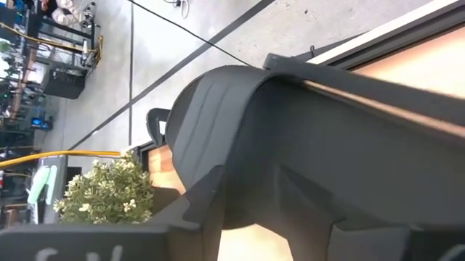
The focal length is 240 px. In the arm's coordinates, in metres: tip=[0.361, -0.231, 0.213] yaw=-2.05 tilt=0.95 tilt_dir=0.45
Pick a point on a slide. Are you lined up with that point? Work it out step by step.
Slide: at (240, 109)
Going straight down, the gripper lands at: (392, 170)
Offset right in the picture ≈ -0.020 m
Offset up in the picture ≈ 0.036 m
Picture right, in the arm's axes = (cos(yaw), sin(yaw)) = (cos(-2.05), sin(-2.05)) = (-0.461, -0.887)
Picture up, in the arm's axes = (-sin(yaw), cos(yaw)) = (0.887, -0.461)
Move = offset right · picture right + offset up · picture up = -0.020 · (-0.461, -0.887) + 0.036 · (0.887, -0.461) = (0.041, 0.001) m
Goal = tip + move = (0.361, -0.231) + (0.041, 0.001) = (0.402, -0.230) m
Length of the move = √(0.041² + 0.001²) = 0.041 m
Lined up (within 0.02 m)? 0.041 ≥ 0.02, so no
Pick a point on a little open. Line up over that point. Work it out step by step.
Little open: at (247, 180)
Going straight down, the gripper lands at: (392, 170)
Offset right in the picture ≈ -0.026 m
Offset up in the picture ≈ -0.006 m
Picture right, in the arm's axes = (cos(yaw), sin(yaw)) = (cos(-2.05), sin(-2.05)) = (-0.461, -0.887)
Picture up, in the arm's axes = (-sin(yaw), cos(yaw)) = (0.887, -0.461)
Move = offset right · picture right + offset up · picture up = -0.026 · (-0.461, -0.887) + (-0.006) · (0.887, -0.461) = (0.007, 0.026) m
Goal = tip + move = (0.361, -0.231) + (0.007, 0.026) = (0.368, -0.205) m
Length of the move = √(0.007² + 0.026²) = 0.027 m
Already lined up (within 0.02 m)? 0.027 ≥ 0.02, so no
